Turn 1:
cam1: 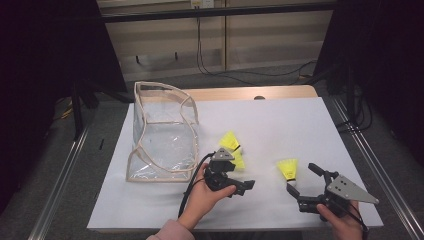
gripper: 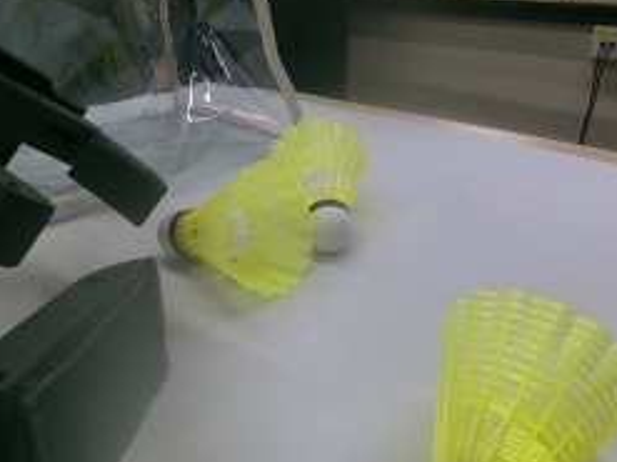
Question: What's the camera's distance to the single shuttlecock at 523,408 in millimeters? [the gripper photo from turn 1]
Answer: Approximately 141 mm

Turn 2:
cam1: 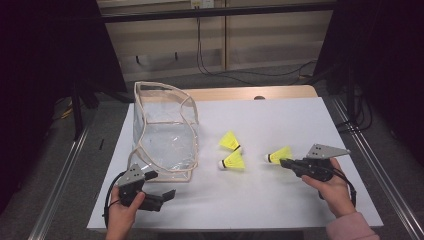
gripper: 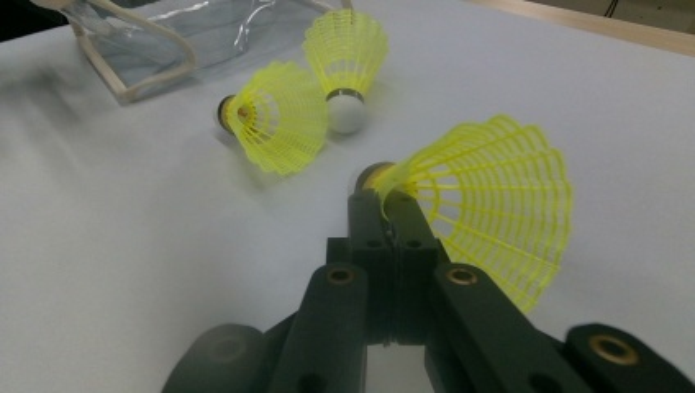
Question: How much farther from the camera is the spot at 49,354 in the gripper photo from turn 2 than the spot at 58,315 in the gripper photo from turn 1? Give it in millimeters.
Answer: 80 mm

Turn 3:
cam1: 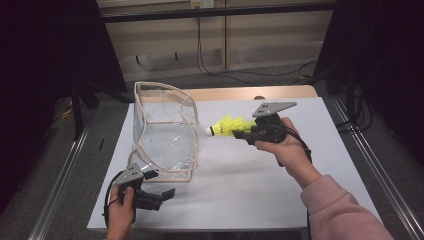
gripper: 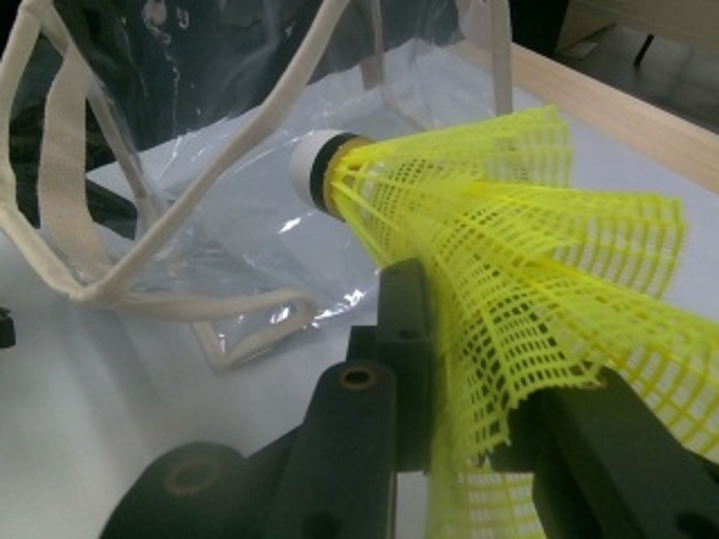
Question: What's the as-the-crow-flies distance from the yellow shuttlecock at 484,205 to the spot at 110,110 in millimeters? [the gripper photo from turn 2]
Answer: Approximately 300 mm

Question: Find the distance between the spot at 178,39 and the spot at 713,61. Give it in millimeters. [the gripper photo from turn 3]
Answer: Approximately 2053 mm

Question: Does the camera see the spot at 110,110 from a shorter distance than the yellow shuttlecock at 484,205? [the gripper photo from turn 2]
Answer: No

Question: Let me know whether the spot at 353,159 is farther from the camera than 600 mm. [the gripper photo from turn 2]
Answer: No

